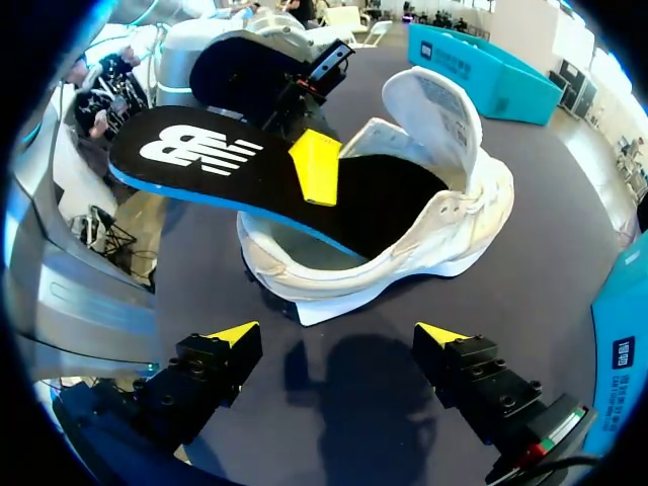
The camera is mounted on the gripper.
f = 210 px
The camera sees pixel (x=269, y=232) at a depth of 11.3 cm.
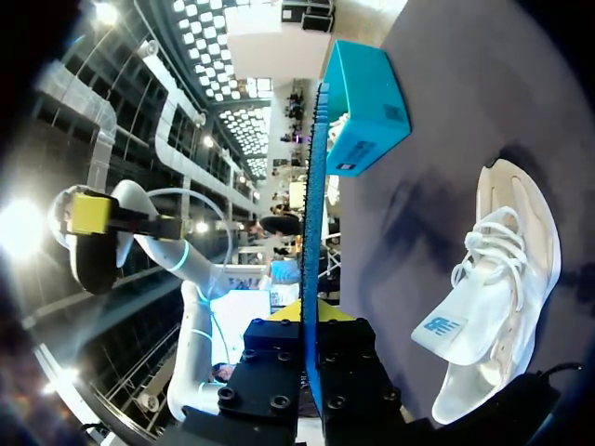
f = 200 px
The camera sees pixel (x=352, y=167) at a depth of 58.8 cm.
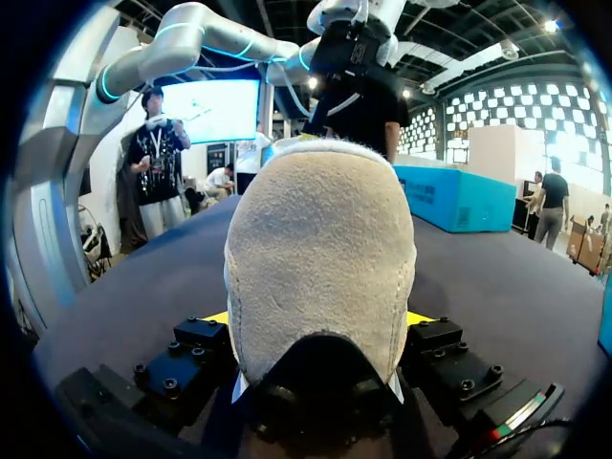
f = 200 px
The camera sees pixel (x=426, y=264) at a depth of 24.8 cm.
